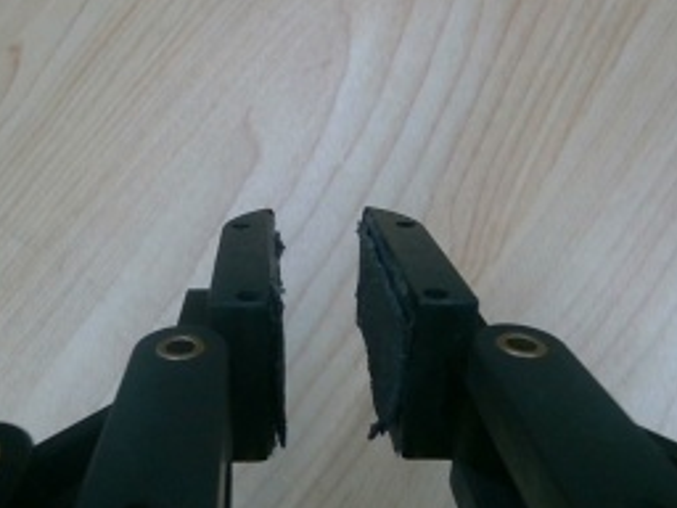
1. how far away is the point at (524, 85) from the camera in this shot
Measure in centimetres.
Around 17.1 cm.
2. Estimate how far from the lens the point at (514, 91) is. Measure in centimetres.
Around 17.0 cm.
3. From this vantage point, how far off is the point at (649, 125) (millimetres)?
Around 163 mm.
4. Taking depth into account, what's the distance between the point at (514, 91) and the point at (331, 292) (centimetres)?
Around 7.9 cm.
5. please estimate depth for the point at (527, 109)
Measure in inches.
Around 6.6 in.
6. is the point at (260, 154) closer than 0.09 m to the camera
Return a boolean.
False
